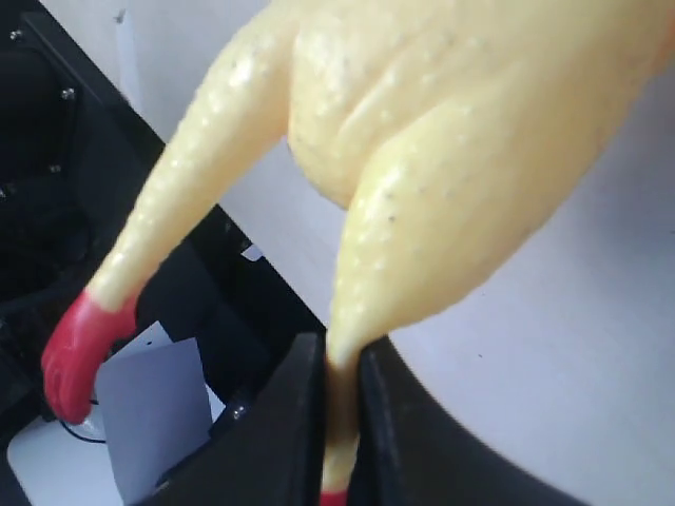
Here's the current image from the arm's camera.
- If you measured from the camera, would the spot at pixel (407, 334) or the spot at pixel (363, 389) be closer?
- The spot at pixel (363, 389).
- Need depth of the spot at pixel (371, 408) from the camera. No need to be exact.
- 8 centimeters.
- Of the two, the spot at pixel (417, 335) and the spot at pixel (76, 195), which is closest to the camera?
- The spot at pixel (417, 335).
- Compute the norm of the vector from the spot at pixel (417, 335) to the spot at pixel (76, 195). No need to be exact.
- 30 centimeters.
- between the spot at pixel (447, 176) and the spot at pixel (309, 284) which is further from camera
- The spot at pixel (309, 284).
